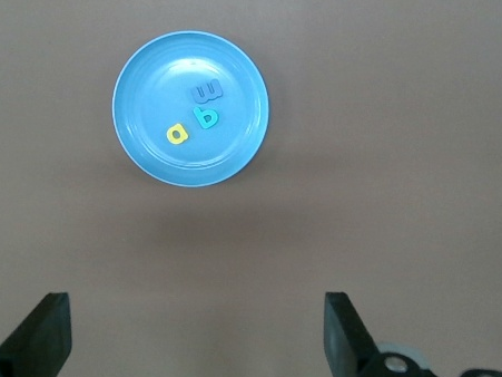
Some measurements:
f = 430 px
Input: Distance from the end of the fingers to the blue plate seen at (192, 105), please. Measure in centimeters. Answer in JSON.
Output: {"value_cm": 41.2}
